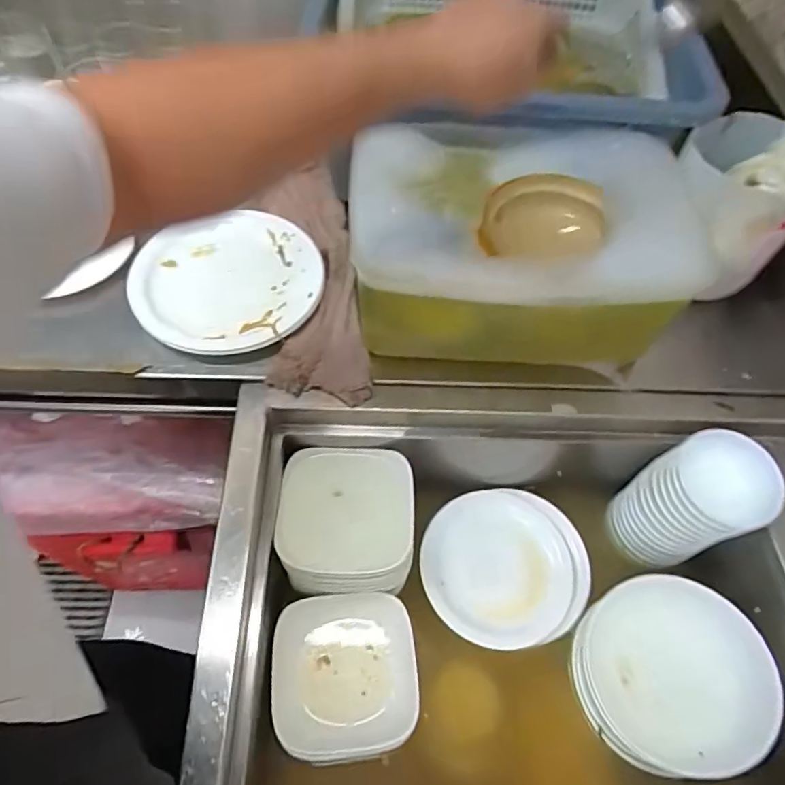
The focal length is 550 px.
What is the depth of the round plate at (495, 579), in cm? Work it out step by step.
Endpoints: (419, 570), (590, 570)
Actual size ≈ 21.8 cm
Apparent size = 590 − 419 = 171 px
Distance = focal length × actual size ÷ apparent size = 550 × 21.8 ÷ 171 = 70.1 cm
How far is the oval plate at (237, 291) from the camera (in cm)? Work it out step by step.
Endpoints: (125, 282), (325, 282)
Actual size ≈ 25.0 cm
Apparent size = 325 − 125 = 200 px
Distance = focal length × actual size ÷ apparent size = 550 × 25.0 ÷ 200 = 68.8 cm
